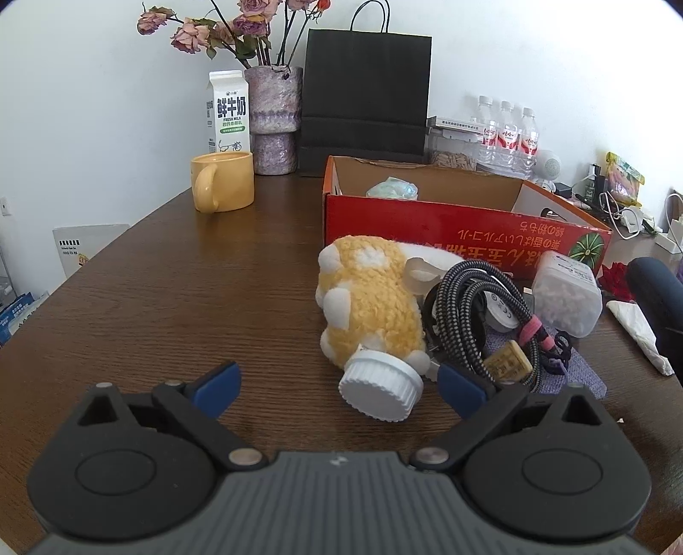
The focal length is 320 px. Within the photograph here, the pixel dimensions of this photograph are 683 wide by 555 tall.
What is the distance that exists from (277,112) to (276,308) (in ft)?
1.628

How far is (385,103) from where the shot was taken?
22.08 inches

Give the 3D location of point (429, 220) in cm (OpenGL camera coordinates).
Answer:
(7.6, 5.5, -26.0)

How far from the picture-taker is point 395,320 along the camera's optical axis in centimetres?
15.9

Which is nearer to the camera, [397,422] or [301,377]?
[397,422]

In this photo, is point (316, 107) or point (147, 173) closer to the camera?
point (316, 107)

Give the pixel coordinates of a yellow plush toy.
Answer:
(367,294)

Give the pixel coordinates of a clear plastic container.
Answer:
[565,299]

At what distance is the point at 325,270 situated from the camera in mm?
201

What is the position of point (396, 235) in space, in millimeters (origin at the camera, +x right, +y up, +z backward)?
(49, 43, -268)

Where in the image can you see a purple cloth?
(585, 375)

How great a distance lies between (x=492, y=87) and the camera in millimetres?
608

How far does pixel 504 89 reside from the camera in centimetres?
60.6

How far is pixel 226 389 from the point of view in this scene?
0.115 m

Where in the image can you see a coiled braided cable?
(477,308)

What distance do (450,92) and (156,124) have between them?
2.485 feet

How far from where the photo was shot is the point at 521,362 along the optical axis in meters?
0.149

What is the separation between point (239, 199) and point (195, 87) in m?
0.469

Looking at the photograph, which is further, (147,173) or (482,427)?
(147,173)

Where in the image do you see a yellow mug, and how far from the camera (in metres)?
(222,182), 0.404 metres

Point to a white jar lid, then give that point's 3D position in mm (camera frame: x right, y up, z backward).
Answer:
(377,390), at (16, -47, -136)

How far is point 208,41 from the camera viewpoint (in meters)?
0.442

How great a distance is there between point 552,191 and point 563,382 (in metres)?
0.747
